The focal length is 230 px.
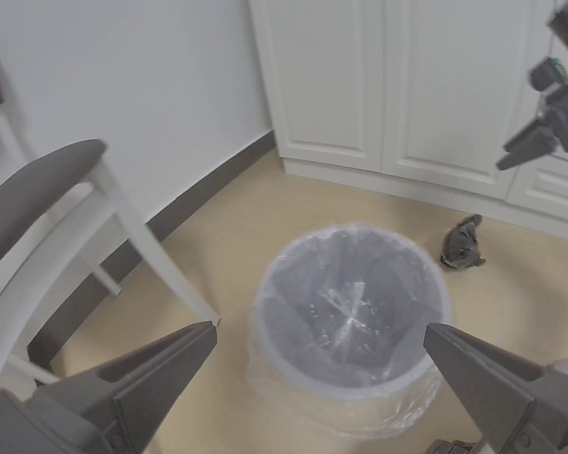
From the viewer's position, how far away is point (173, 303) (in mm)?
579

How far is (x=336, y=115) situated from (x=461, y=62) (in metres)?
0.38

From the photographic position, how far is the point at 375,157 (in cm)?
66.1

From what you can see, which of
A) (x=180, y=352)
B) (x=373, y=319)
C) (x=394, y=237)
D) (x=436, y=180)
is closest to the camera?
(x=180, y=352)

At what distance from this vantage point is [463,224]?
39.4 cm

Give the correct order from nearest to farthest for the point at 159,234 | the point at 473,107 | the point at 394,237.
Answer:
the point at 394,237 → the point at 473,107 → the point at 159,234

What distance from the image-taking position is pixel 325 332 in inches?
13.52

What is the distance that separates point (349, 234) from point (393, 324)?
16.6 centimetres

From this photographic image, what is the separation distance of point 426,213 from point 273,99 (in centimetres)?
63.7

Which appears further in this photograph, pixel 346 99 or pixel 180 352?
pixel 346 99

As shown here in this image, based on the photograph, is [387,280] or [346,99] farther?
[346,99]

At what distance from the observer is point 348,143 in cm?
68.4

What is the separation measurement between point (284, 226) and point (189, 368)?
2.128 feet

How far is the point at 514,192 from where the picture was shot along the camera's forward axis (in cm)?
45.7

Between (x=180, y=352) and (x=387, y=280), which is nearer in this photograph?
(x=180, y=352)

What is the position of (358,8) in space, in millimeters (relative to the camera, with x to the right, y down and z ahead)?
(164, -533, 397)

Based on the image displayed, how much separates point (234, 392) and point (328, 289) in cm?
28.2

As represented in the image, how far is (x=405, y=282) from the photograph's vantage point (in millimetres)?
300

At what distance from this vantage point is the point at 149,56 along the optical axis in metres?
0.54

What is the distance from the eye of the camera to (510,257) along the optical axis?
1.484ft

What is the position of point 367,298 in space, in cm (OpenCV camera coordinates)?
(13.6, 12.2, 35.9)

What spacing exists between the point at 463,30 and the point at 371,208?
56.4 centimetres

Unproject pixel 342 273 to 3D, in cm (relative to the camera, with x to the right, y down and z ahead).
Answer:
(9.2, 7.5, 35.7)
